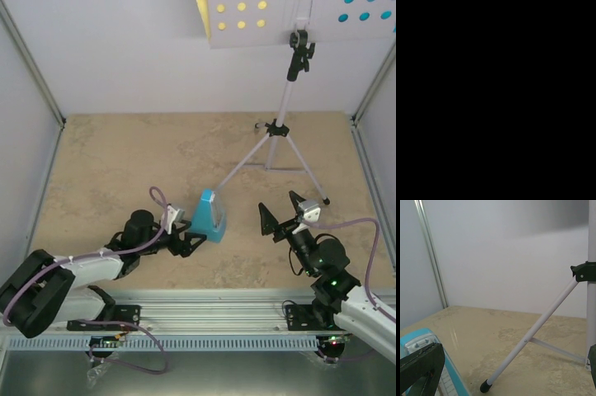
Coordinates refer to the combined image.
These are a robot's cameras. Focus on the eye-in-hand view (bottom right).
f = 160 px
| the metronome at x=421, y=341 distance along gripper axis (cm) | 8.2 |
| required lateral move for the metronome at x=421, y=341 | left |
